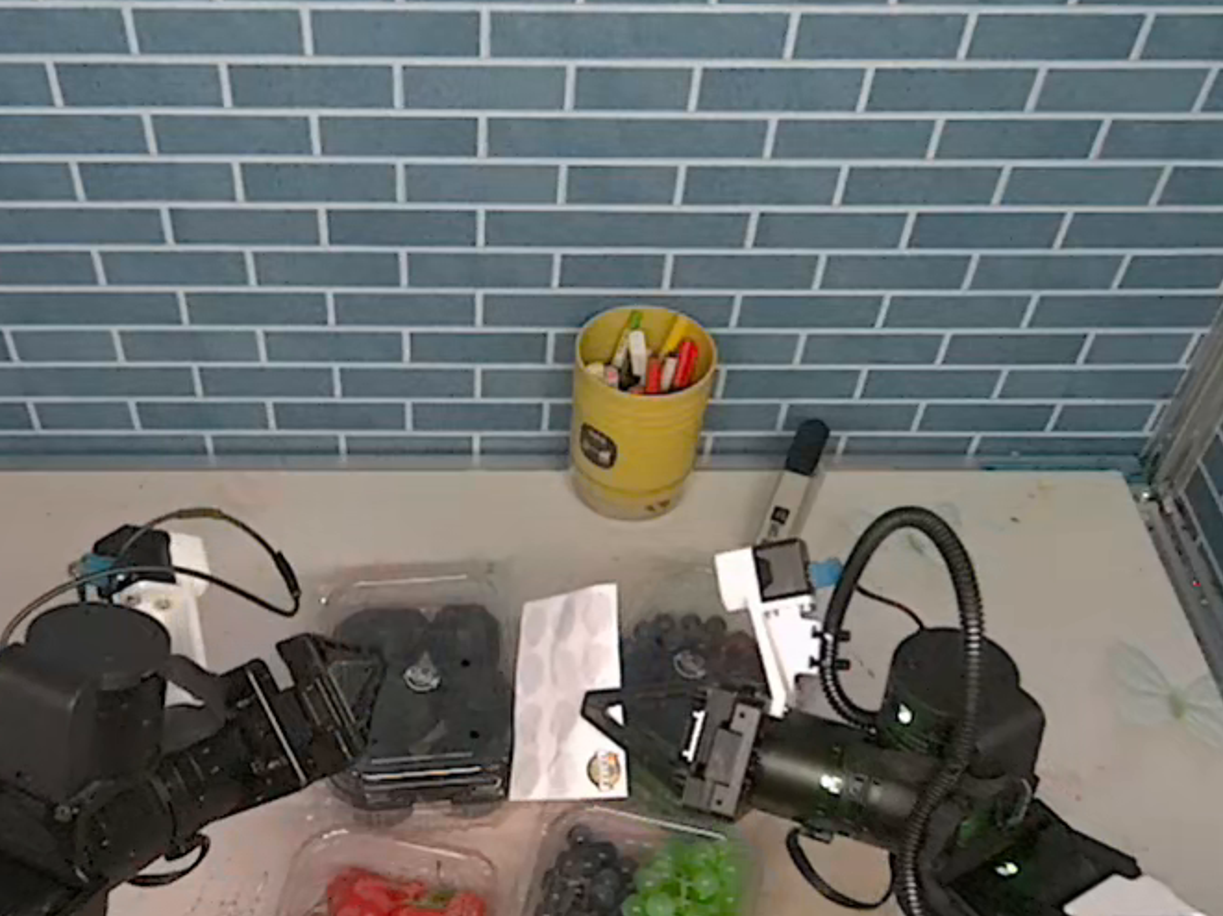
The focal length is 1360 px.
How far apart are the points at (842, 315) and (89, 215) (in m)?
0.62
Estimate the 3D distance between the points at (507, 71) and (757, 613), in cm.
48.8
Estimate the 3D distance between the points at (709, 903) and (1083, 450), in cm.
65.2
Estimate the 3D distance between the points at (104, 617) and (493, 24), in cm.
58.9
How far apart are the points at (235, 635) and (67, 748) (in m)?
0.14
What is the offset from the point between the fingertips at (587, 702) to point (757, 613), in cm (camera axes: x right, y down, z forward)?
8.5, -5.0, -4.7
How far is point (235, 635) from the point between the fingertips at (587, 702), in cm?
21.1
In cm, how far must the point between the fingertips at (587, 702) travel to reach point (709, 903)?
21.9
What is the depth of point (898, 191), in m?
1.06
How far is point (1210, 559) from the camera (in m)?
1.23
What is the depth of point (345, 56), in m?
0.97
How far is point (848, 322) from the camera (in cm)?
115.7
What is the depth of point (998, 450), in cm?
127.3
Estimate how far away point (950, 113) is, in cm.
100.9
